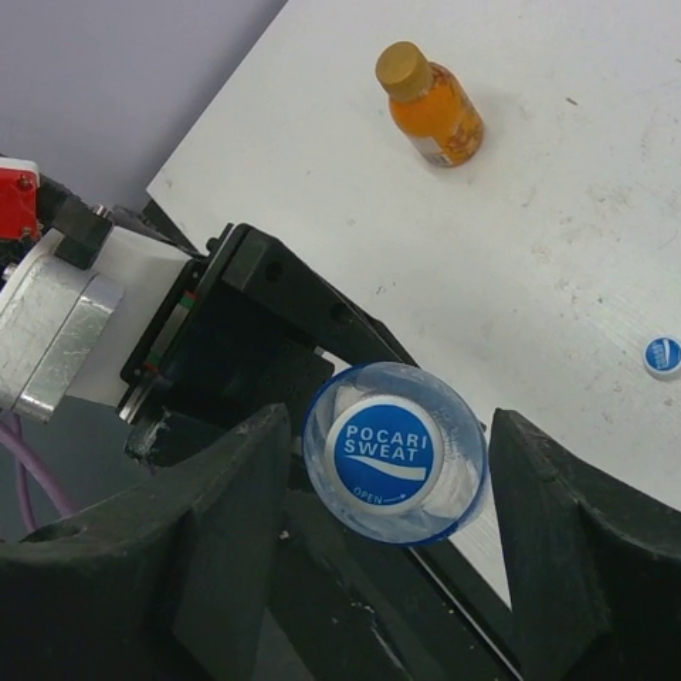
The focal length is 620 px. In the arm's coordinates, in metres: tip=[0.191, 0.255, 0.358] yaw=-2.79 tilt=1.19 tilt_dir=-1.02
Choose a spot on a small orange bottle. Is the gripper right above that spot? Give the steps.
Small orange bottle: at (436, 117)
Where the gripper would land: (467, 439)
Error right in the image ≈ -0.100 m
Error up in the image ≈ 0.294 m
Image right, in the arm's axes = (cos(yaw), sin(yaw)) = (cos(-2.79), sin(-2.79)) = (-0.939, -0.344)
Image up, in the arm's axes = (-sin(yaw), cos(yaw)) = (0.344, -0.939)
Move = error right * image right + error up * image up = -0.100 * (-0.939, -0.344) + 0.294 * (0.344, -0.939) = (0.195, -0.242) m
Goal = tip + move = (0.191, 0.255) + (0.195, -0.242) = (0.386, 0.013) m
Length of the move = sqrt(0.195^2 + (-0.242)^2) = 0.311 m
Lined up (within 0.02 m)? 0.311 >= 0.02, so no
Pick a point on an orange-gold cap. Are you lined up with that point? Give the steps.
Orange-gold cap: at (402, 67)
Where the gripper would land: (467, 439)
Error right in the image ≈ -0.107 m
Error up in the image ≈ 0.311 m
Image right, in the arm's axes = (cos(yaw), sin(yaw)) = (cos(-2.79), sin(-2.79)) = (-0.939, -0.344)
Image up, in the arm's axes = (-sin(yaw), cos(yaw)) = (0.344, -0.939)
Move = error right * image right + error up * image up = -0.107 * (-0.939, -0.344) + 0.311 * (0.344, -0.939) = (0.207, -0.255) m
Goal = tip + move = (0.191, 0.255) + (0.207, -0.255) = (0.398, 0.000) m
Length of the move = sqrt(0.207^2 + (-0.255)^2) = 0.328 m
Lined up (within 0.02 m)? 0.328 >= 0.02, so no
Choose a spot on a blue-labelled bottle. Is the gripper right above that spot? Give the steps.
Blue-labelled bottle: at (393, 446)
Where the gripper would land: (467, 439)
Error right in the image ≈ -0.018 m
Error up in the image ≈ -0.003 m
Image right, in the arm's axes = (cos(yaw), sin(yaw)) = (cos(-2.79), sin(-2.79)) = (-0.939, -0.344)
Image up, in the arm's axes = (-sin(yaw), cos(yaw)) = (0.344, -0.939)
Move = error right * image right + error up * image up = -0.018 * (-0.939, -0.344) + (-0.003) * (0.344, -0.939) = (0.016, 0.009) m
Goal = tip + move = (0.191, 0.255) + (0.016, 0.009) = (0.207, 0.264) m
Length of the move = sqrt(0.016^2 + 0.009^2) = 0.018 m
Lined up (within 0.02 m)? 0.018 < 0.02, so yes
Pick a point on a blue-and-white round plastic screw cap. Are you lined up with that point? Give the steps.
Blue-and-white round plastic screw cap: at (666, 358)
Where the gripper would land: (467, 439)
Error right in the image ≈ 0.051 m
Error up in the image ≈ 0.085 m
Image right, in the arm's axes = (cos(yaw), sin(yaw)) = (cos(-2.79), sin(-2.79)) = (-0.939, -0.344)
Image up, in the arm's axes = (-sin(yaw), cos(yaw)) = (0.344, -0.939)
Move = error right * image right + error up * image up = 0.051 * (-0.939, -0.344) + 0.085 * (0.344, -0.939) = (-0.019, -0.097) m
Goal = tip + move = (0.191, 0.255) + (-0.019, -0.097) = (0.172, 0.158) m
Length of the move = sqrt((-0.019)^2 + (-0.097)^2) = 0.099 m
Lined up (within 0.02 m)? 0.099 >= 0.02, so no
